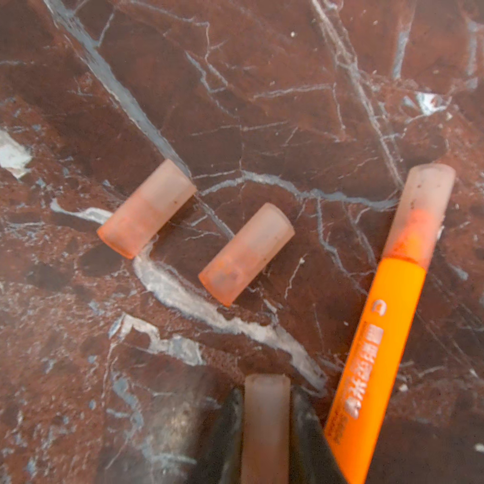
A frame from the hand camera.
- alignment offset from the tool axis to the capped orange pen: right by 4.2 centimeters; up by 2.3 centimeters
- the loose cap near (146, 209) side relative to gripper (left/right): left
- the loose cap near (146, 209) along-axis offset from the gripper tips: 3.1 centimeters
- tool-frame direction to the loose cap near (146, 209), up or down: up
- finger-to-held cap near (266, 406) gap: 0.5 centimeters
